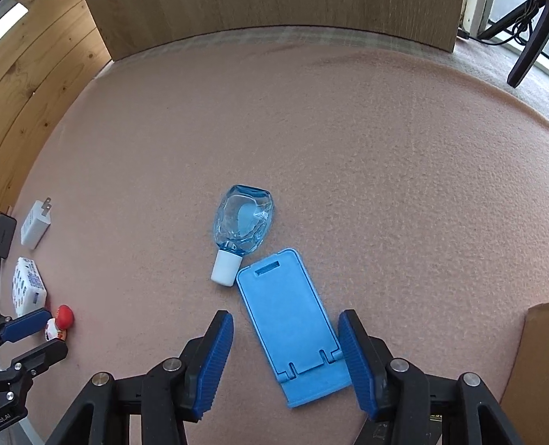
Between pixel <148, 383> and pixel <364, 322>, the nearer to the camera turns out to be pixel <148, 383>.
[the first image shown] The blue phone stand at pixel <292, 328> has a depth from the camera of 11.5 centimetres.
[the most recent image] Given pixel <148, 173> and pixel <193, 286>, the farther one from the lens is pixel <148, 173>.
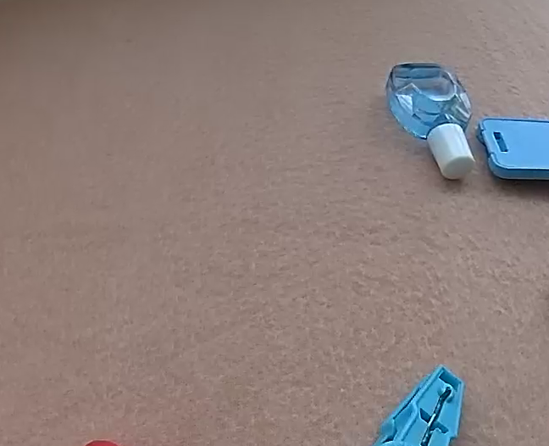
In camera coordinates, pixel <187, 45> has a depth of 24.7 centimetres.
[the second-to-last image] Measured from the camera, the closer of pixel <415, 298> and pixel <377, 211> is pixel <415, 298>.
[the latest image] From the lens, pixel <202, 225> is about 17.5 centimetres away.
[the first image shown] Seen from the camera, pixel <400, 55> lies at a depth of 18.1 centimetres.
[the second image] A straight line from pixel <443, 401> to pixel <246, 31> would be 20.0 centimetres long.
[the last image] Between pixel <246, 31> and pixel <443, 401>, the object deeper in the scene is pixel <246, 31>.
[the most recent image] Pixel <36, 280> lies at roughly 16.9 centimetres from the camera.
